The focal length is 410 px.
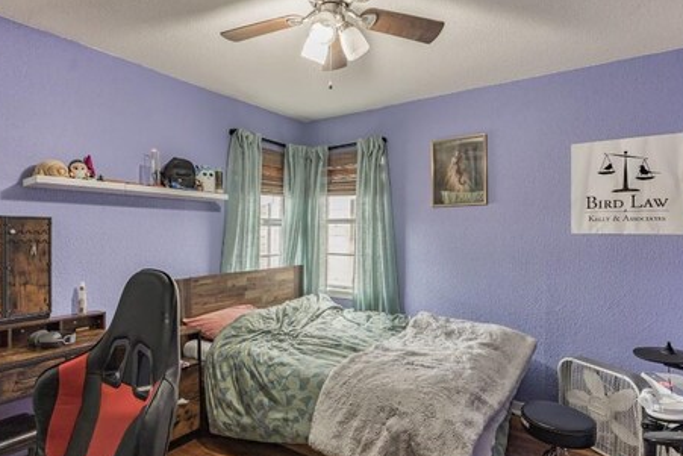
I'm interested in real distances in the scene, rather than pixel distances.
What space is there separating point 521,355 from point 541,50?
6.69ft

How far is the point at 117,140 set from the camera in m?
2.84

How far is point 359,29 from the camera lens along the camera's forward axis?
2.18 m

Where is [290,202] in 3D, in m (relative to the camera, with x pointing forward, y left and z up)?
(4.20, 0.53, 0.27)

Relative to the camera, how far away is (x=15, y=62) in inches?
92.0

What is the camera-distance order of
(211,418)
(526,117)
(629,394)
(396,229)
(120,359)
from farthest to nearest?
(396,229), (526,117), (211,418), (629,394), (120,359)

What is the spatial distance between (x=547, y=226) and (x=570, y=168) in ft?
1.52

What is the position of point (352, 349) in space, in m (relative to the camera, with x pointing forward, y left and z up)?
(2.73, -0.07, -0.81)

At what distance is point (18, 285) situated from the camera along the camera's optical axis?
2.32m

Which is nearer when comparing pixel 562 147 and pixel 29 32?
pixel 29 32

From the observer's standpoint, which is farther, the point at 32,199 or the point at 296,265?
the point at 296,265

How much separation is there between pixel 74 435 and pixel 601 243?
321 centimetres

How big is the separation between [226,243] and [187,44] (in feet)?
5.35

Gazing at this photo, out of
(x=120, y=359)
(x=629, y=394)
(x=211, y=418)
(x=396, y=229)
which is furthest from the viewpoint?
(x=396, y=229)

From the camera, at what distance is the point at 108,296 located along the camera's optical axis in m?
2.78

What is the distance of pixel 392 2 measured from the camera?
2.10 metres

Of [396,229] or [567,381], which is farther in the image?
[396,229]

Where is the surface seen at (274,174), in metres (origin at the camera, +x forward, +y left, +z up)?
(4.14, 0.68, 0.54)

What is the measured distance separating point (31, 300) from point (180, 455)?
4.32 feet

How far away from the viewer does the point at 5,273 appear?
2275mm

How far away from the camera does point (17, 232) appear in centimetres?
233

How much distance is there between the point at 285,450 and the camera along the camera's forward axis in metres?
2.70

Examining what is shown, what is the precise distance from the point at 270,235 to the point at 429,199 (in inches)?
64.6
